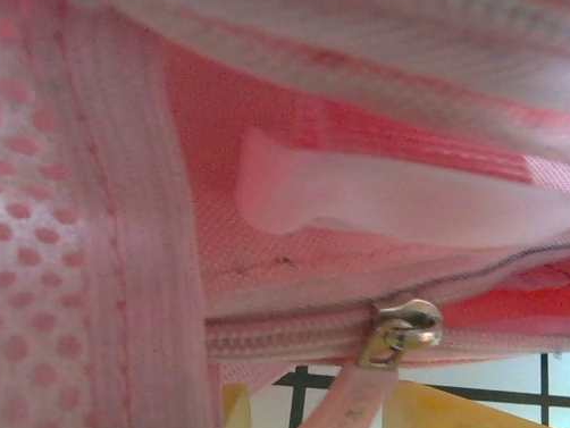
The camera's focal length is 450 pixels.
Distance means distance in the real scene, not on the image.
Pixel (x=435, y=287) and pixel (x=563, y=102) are 3.5 cm apart.
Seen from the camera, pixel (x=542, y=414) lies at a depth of 15.5 cm.
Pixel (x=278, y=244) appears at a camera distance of 6.9 cm.
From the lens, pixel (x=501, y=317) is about 8.1 cm away.
